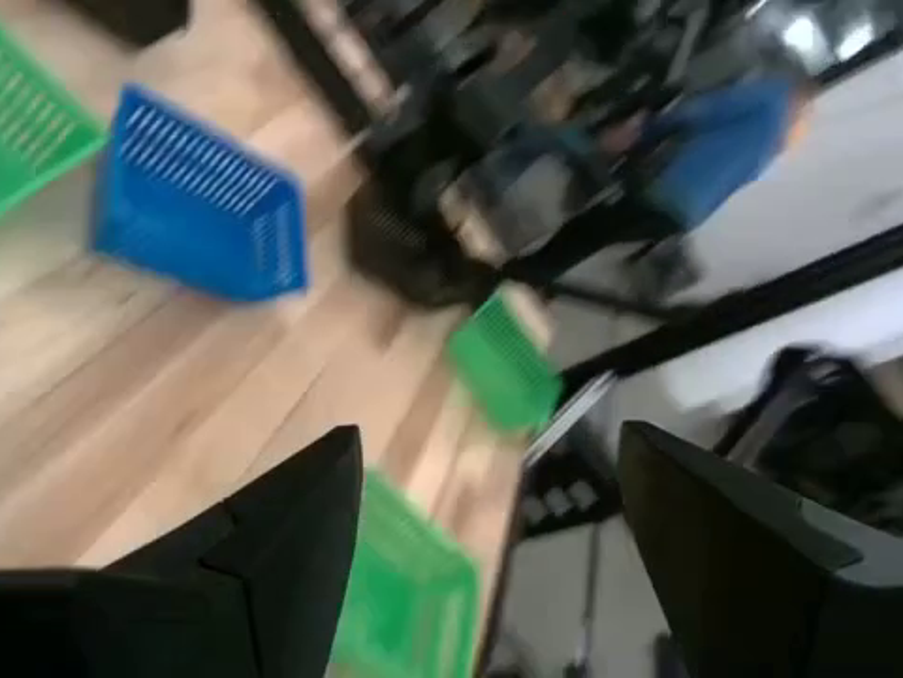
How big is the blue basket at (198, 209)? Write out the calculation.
Actual span ≈ 15.2 cm
Edges: (106, 164), (303, 239)
Apparent span = √((303 − 106)² + (239 − 164)²) = 211 px
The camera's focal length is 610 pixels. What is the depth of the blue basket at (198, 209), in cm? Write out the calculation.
Depth = focal length × actual span ÷ apparent span = 610 × 15.2 ÷ 211 = 43.9 cm
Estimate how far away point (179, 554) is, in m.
0.061
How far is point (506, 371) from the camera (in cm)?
71.8
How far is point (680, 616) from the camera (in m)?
0.085
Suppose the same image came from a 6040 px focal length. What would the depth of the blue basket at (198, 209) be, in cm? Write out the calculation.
Depth = focal length × actual span ÷ apparent span = 6040 × 15.2 ÷ 211 = 435.1 cm
